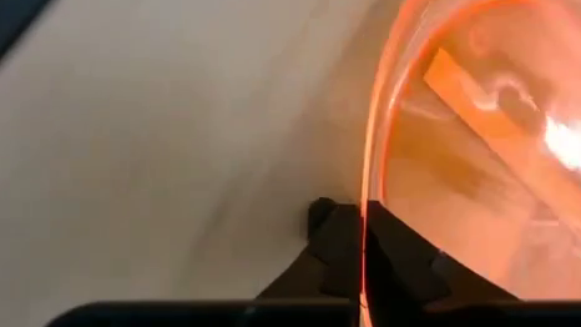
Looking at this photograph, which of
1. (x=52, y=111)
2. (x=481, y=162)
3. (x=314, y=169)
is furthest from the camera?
(x=481, y=162)

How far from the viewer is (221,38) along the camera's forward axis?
0.297ft

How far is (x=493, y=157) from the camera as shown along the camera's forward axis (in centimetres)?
12.3

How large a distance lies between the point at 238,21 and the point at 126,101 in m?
0.030

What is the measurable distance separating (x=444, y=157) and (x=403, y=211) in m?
0.021

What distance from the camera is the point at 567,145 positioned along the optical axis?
134 millimetres

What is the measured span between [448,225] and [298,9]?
0.076 meters

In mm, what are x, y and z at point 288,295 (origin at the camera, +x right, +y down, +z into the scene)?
(0, 19, 61)

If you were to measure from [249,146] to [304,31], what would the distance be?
0.031 m

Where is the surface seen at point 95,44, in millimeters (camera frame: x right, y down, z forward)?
(-38, -24, 82)

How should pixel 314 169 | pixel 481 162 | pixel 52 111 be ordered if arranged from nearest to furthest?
pixel 52 111, pixel 314 169, pixel 481 162

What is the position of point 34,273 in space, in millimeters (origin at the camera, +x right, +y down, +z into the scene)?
(-49, 21, 84)

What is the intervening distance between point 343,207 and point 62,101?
0.064 meters

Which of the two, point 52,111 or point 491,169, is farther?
point 491,169

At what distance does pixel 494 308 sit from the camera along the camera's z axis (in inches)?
1.55

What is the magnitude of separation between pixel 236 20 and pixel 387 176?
56mm

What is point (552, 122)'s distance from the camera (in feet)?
0.427

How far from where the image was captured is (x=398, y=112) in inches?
4.29

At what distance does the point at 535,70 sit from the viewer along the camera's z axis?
4.95 inches

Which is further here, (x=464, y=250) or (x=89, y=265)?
(x=464, y=250)

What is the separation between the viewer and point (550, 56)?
0.419 ft

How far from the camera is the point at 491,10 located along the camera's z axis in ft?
0.388

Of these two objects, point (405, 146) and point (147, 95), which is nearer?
point (147, 95)
